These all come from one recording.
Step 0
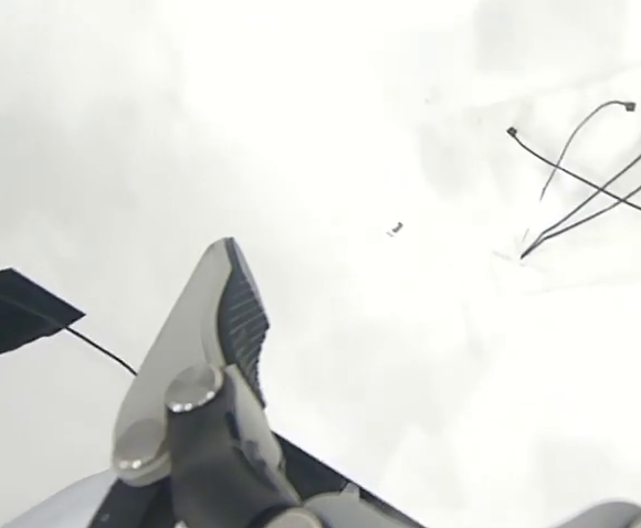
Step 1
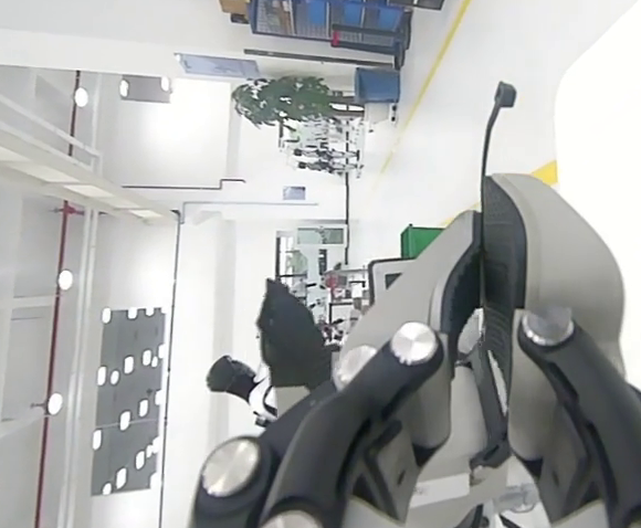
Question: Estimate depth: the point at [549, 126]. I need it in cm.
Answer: Around 186.0 cm.

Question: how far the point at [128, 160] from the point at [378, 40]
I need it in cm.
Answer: Around 410.8 cm.

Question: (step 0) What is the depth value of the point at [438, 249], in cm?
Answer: Around 27.6 cm.

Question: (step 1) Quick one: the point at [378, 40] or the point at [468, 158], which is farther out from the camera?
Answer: The point at [378, 40].

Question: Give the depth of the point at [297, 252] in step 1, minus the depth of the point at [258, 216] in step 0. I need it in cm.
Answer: 679.4 cm.

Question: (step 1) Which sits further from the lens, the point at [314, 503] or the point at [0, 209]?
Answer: The point at [0, 209].

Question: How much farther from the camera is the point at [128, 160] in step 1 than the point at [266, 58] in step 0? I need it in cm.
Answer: 723.7 cm.

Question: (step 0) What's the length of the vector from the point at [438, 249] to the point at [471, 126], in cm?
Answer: Around 7.3 cm.

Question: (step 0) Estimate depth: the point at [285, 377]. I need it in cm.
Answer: Around 38.1 cm.

